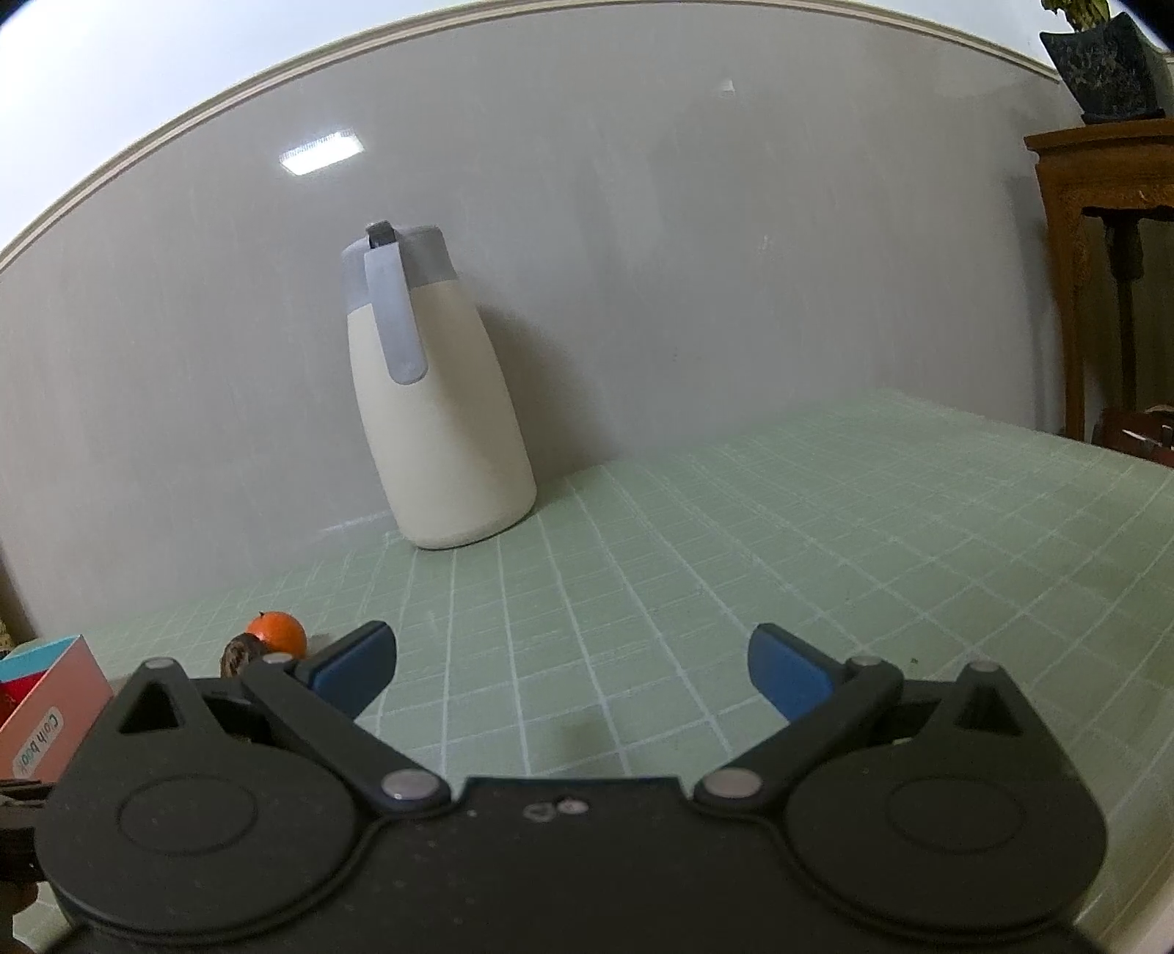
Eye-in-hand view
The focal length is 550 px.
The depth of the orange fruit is 29 cm.
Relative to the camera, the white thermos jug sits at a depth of 42 cm.
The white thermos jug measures 12 cm across.
